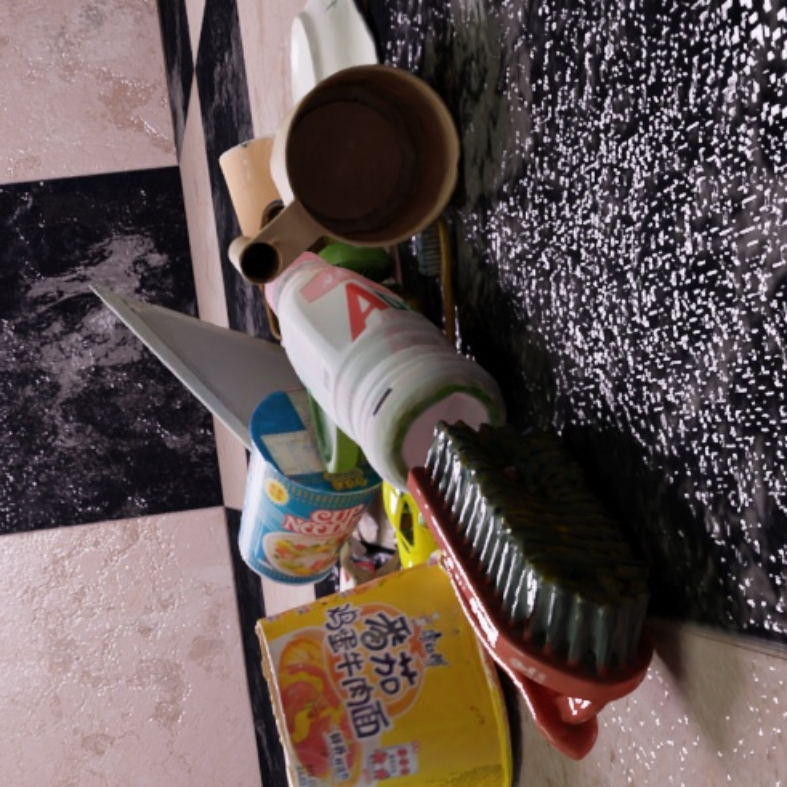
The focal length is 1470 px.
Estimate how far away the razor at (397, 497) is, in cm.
79.1
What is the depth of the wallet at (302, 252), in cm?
99.1
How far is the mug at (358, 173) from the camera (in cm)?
73.6
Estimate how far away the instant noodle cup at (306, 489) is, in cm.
97.7
